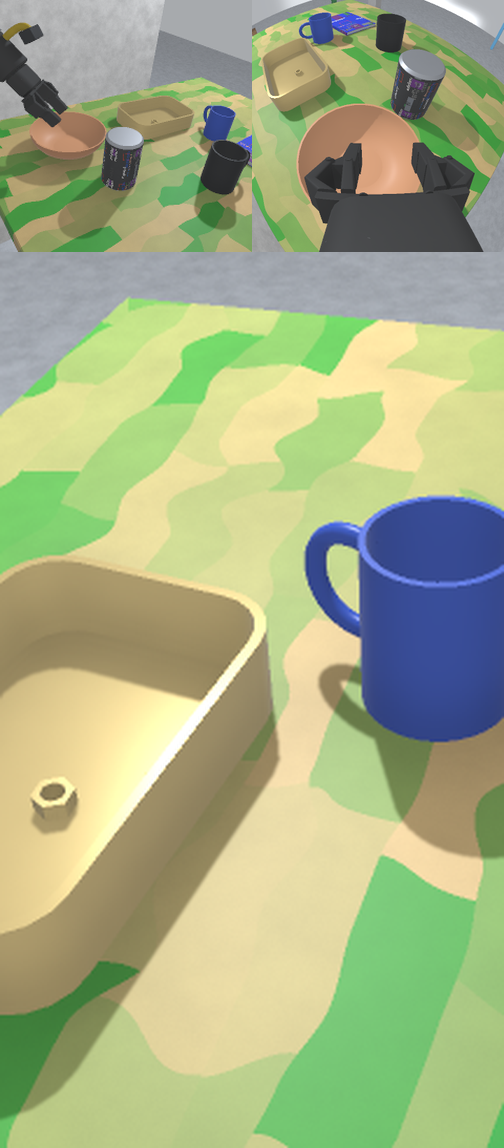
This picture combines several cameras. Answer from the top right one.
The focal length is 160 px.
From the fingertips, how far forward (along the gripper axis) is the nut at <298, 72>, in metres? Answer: Roughly 0.213 m ahead of the tips.
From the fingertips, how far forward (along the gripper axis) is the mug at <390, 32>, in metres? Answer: Roughly 0.257 m ahead of the tips.
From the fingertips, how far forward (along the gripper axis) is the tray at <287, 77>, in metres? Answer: Roughly 0.214 m ahead of the tips.
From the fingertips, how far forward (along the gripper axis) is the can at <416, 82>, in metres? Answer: Roughly 0.078 m ahead of the tips.
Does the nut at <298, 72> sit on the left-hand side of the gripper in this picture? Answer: Yes.
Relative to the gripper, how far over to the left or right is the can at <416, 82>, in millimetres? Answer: 44 mm right.
